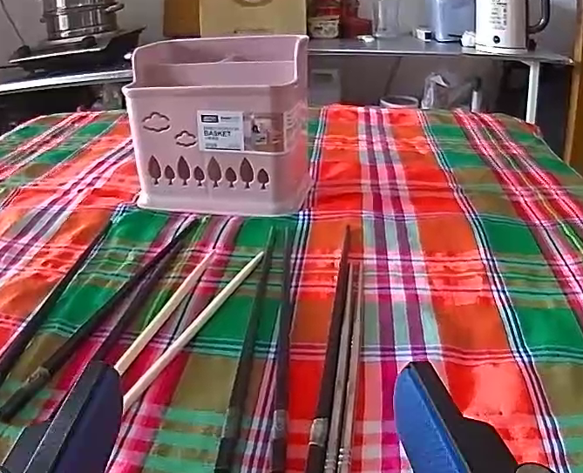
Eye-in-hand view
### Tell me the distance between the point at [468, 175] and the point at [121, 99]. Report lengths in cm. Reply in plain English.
That's roughly 120 centimetres.

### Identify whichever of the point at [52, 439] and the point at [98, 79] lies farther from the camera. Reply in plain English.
I'd go with the point at [98, 79].

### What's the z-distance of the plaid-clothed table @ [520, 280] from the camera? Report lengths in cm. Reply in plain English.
Roughly 34 centimetres from the viewpoint.

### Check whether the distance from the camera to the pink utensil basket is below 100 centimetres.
Yes

